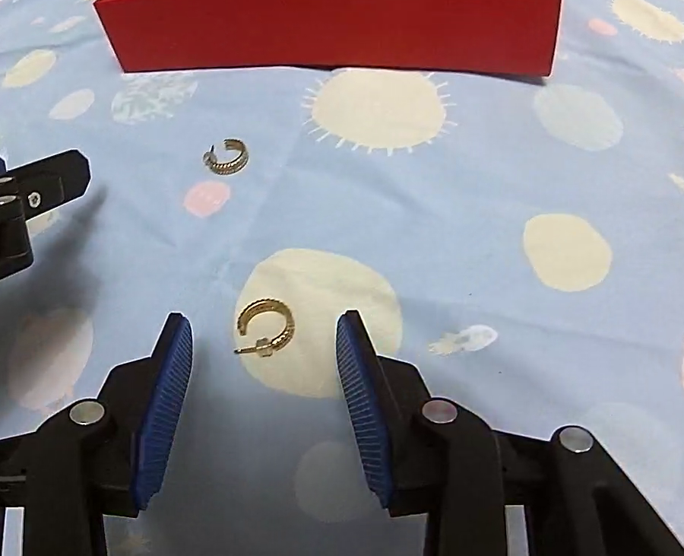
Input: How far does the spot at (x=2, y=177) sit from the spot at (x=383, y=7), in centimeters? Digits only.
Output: 17.0
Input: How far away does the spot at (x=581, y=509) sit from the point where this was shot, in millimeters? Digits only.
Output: 62
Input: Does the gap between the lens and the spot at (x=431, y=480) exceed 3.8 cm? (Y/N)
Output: Y.
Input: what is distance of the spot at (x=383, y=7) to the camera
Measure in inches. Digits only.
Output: 7.2
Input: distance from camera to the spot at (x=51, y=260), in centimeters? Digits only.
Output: 16.3
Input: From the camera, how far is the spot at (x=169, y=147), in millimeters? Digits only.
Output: 195
